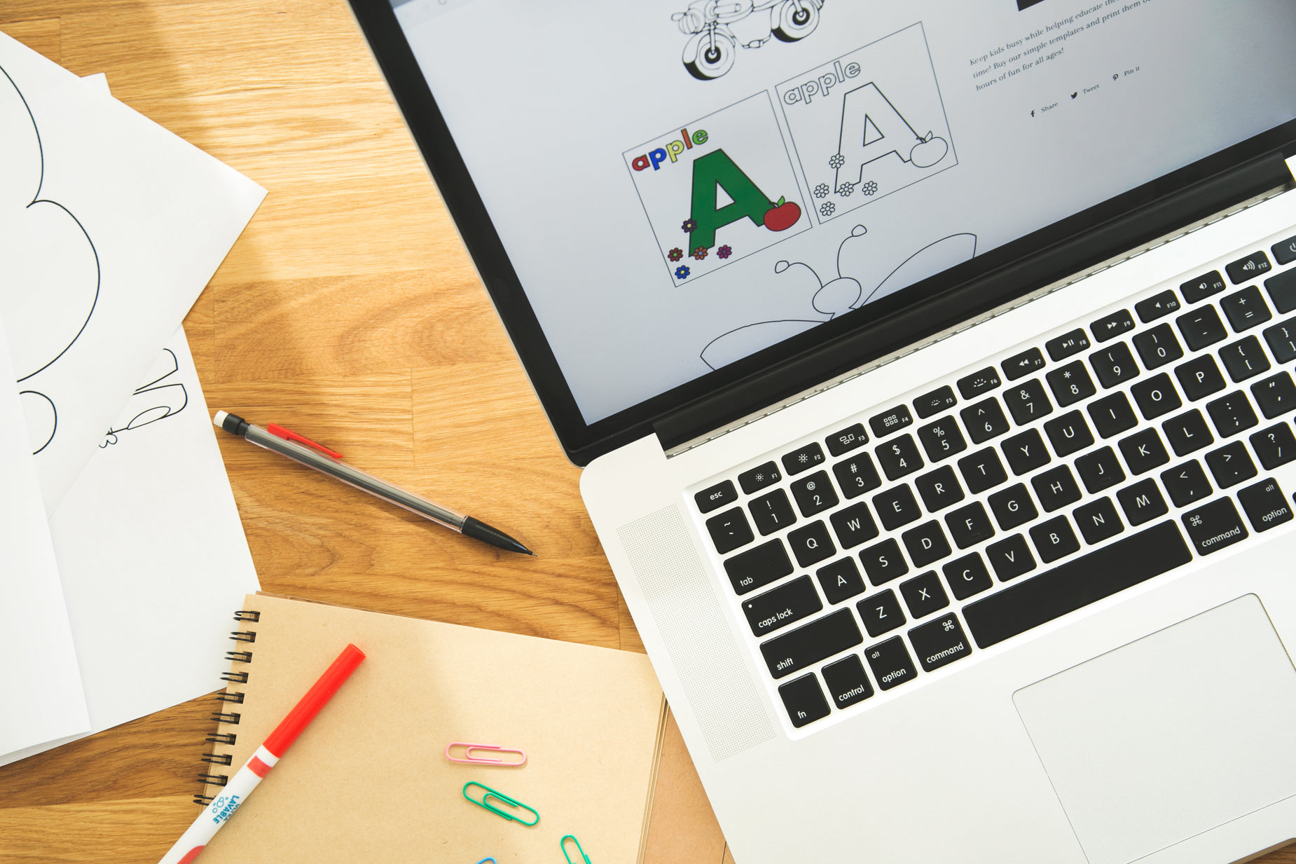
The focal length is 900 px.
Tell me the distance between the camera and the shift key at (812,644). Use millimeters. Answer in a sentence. Seen from the camera, the shift key at (812,644) lies at a depth of 356 mm.
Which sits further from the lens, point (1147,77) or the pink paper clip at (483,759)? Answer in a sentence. Between the pink paper clip at (483,759) and point (1147,77), the object deeper in the scene is the pink paper clip at (483,759).
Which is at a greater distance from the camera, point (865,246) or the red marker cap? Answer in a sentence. Between point (865,246) and the red marker cap, the object deeper in the scene is the red marker cap.
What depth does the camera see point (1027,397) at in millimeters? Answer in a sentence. The distance between the lens and point (1027,397) is 360 mm.
